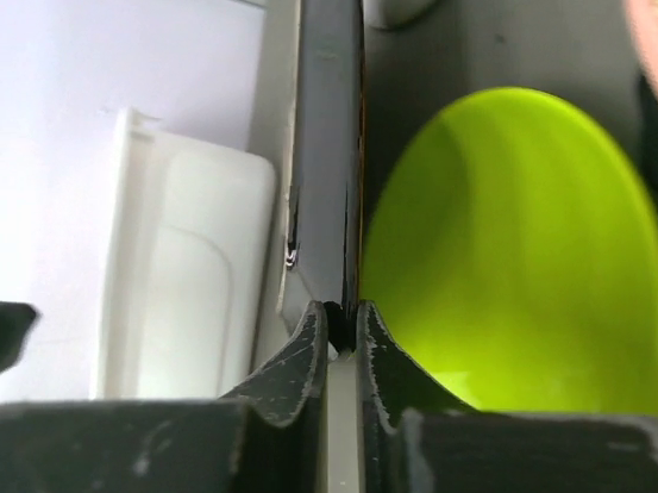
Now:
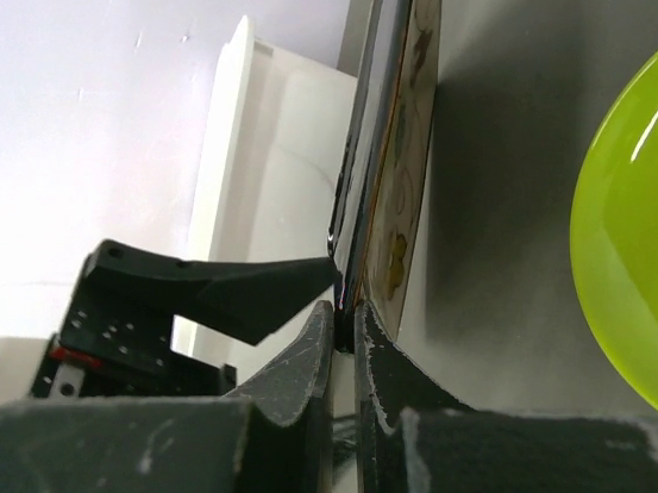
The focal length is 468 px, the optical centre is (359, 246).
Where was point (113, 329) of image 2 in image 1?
out of view
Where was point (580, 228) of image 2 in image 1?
hidden
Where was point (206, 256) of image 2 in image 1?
[101, 333]
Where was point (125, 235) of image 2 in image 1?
[52, 303]
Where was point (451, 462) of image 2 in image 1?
on the gripper
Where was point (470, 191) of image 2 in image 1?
hidden
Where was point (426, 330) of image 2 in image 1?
hidden
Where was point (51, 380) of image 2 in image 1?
out of view
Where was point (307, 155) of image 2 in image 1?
[196, 229]
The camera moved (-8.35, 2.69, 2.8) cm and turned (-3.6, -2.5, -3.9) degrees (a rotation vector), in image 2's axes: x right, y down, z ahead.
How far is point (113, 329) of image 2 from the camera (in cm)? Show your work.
In image 1: out of view, so can't triangulate
Depth ≈ 21.4 cm
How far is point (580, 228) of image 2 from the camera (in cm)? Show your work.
In image 1: hidden, so can't triangulate
Depth ≈ 19.9 cm
